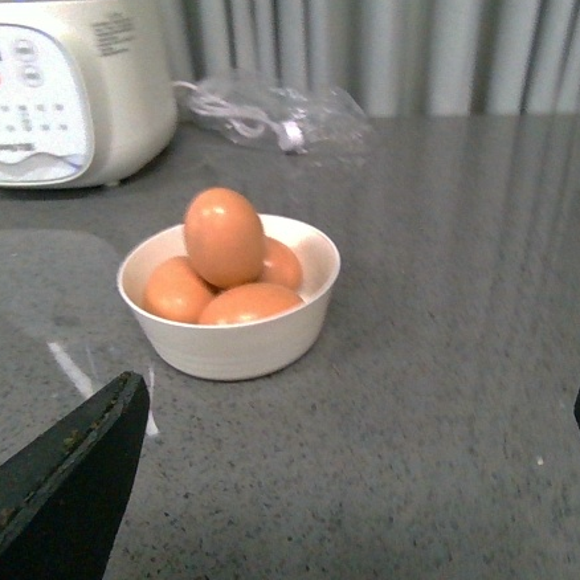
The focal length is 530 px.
Input: If a curtain were drawn across the photo starting from the right edge, would the orange-brown egg near [178, 294] be hidden before the centre is?
Output: No
Input: After a vertical flip of this frame, where would the orange-brown egg near [178, 294] appear: left or right?
Output: Left
